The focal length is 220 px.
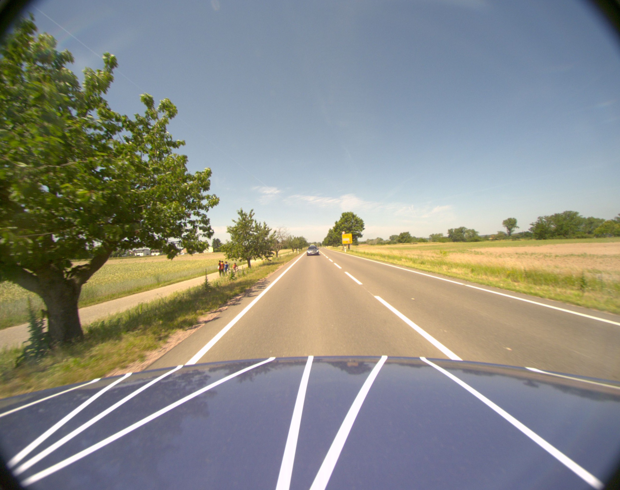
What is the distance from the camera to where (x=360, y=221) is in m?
55.4

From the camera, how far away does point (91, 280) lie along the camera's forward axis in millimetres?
5512

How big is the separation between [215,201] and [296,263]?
43.6 feet

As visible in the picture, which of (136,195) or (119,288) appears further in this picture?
(119,288)

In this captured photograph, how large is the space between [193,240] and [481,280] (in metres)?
11.3

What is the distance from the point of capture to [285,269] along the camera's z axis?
596 inches

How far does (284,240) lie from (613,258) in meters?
35.0

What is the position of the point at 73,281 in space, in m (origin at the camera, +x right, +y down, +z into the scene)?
(-5.67, 0.82, 5.20)

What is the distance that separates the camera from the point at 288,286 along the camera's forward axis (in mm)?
9033

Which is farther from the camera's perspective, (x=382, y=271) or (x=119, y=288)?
(x=119, y=288)

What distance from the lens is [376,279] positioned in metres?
10.1

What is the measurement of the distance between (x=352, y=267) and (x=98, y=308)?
47.1 feet

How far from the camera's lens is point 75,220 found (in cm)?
372

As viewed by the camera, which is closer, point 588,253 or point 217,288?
point 217,288

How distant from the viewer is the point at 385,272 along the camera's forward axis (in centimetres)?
1237

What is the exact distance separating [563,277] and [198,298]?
12.8m

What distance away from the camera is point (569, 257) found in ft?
72.4

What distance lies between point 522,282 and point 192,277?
23.3 metres

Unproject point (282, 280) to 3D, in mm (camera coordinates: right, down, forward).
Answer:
(-1392, 1604, 10580)

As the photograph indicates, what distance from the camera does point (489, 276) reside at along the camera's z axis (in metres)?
9.61

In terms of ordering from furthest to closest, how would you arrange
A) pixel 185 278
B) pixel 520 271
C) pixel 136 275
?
pixel 185 278 → pixel 136 275 → pixel 520 271

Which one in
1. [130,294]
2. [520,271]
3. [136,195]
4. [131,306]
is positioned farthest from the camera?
[130,294]

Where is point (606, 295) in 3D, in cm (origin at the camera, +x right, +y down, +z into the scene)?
(814, 133, 600)
